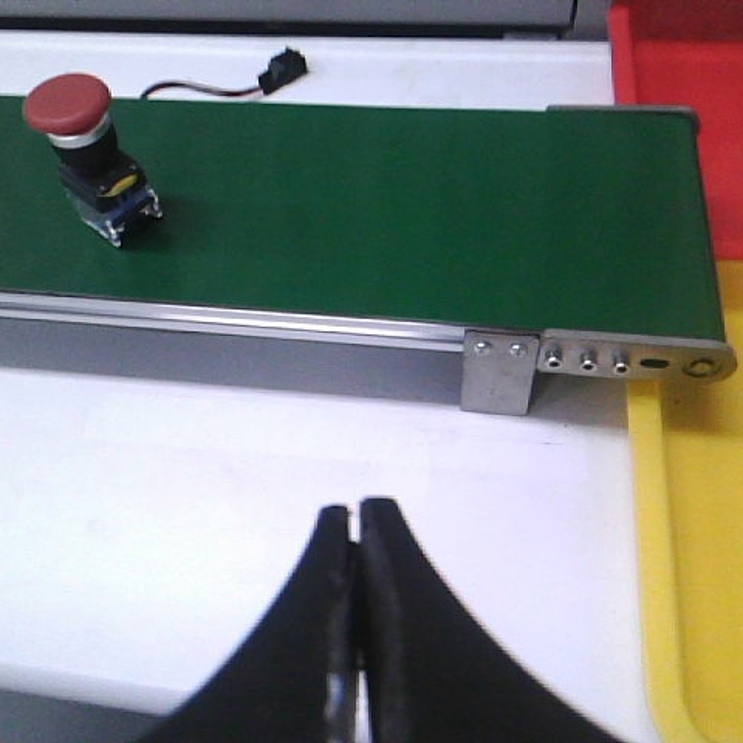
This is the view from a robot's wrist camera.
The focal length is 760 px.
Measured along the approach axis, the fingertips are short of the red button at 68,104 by 25 cm.
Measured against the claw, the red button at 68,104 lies left.
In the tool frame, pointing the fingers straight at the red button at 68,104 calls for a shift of 12 cm left and 6 cm up.
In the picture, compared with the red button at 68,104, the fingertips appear lower.
